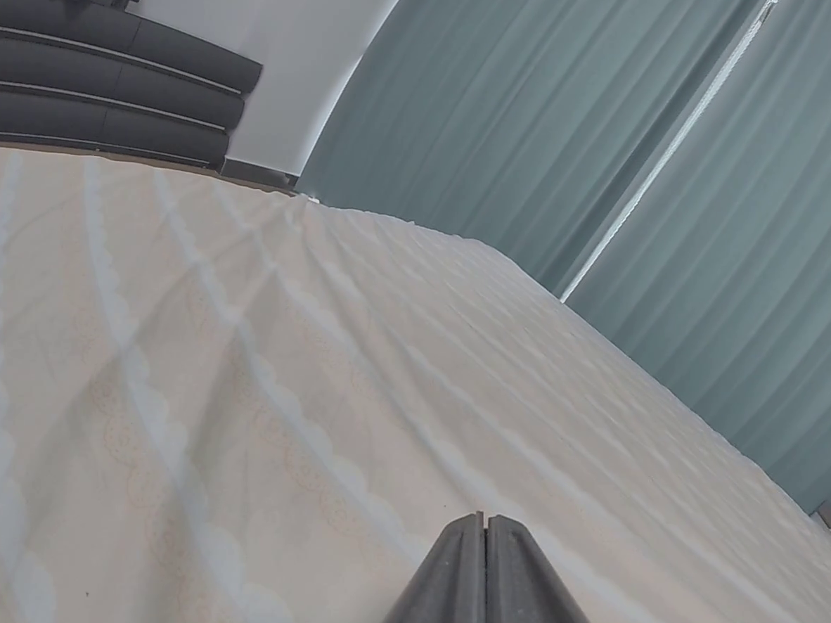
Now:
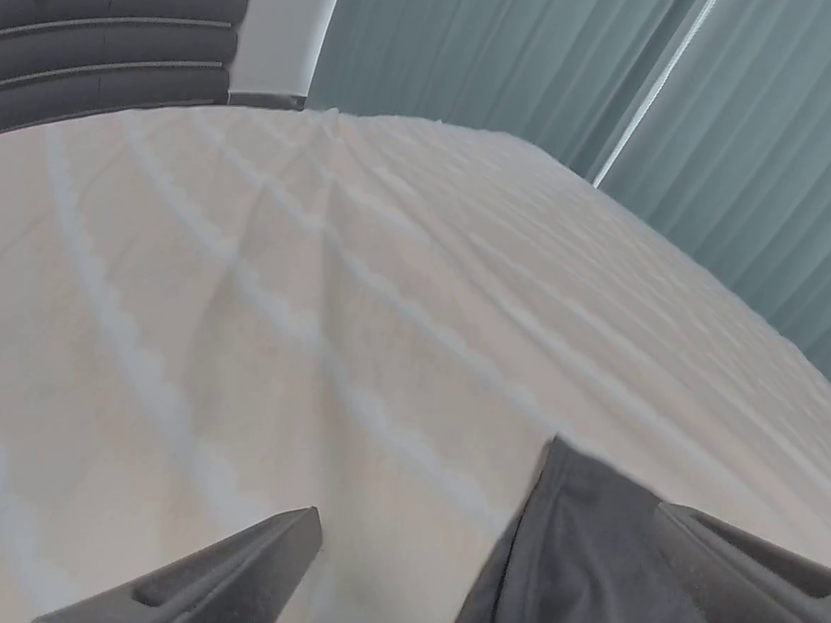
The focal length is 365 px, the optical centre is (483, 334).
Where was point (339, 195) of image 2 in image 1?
[271, 289]
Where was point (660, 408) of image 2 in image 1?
[603, 563]
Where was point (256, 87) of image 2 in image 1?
[252, 158]
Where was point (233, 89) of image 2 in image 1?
[230, 155]
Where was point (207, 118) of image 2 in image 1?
[168, 182]
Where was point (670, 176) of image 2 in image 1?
[638, 294]
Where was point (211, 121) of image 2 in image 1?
[171, 186]
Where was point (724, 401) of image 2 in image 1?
[681, 544]
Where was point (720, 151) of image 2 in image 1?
[688, 271]
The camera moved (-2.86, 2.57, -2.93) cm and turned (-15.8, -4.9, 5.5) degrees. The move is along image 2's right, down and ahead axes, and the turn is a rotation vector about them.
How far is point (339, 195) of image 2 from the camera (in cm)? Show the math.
In image 1: (271, 289)
Lens distortion: too large to triangulate
Estimated depth ≈ 29.2 cm
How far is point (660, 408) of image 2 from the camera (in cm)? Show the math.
In image 1: (603, 563)
Lens distortion: too large to triangulate
Estimated depth ≈ 28.0 cm
